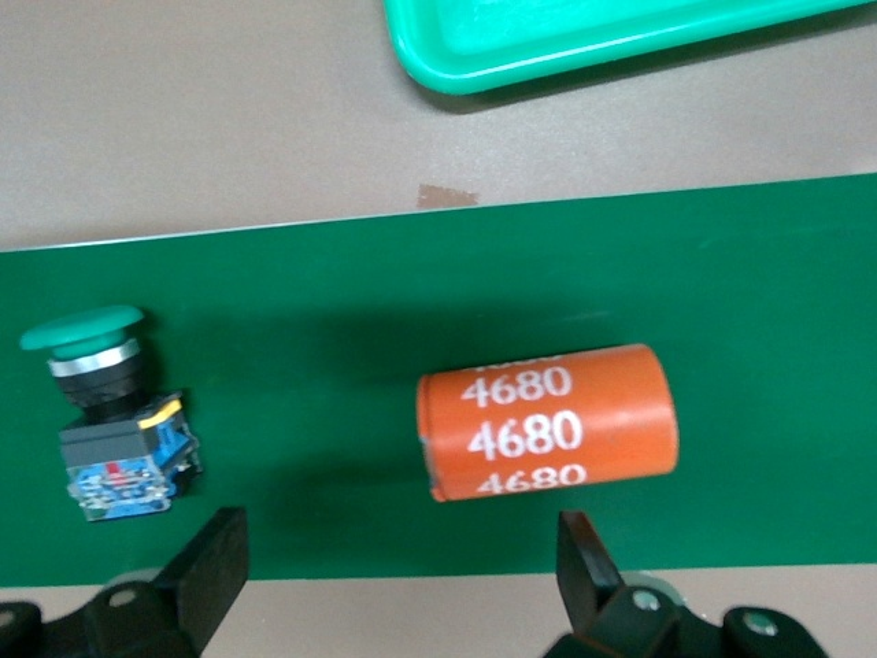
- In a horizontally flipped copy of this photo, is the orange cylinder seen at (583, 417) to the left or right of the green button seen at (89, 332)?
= left
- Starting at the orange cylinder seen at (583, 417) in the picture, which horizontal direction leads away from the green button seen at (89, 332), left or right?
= right
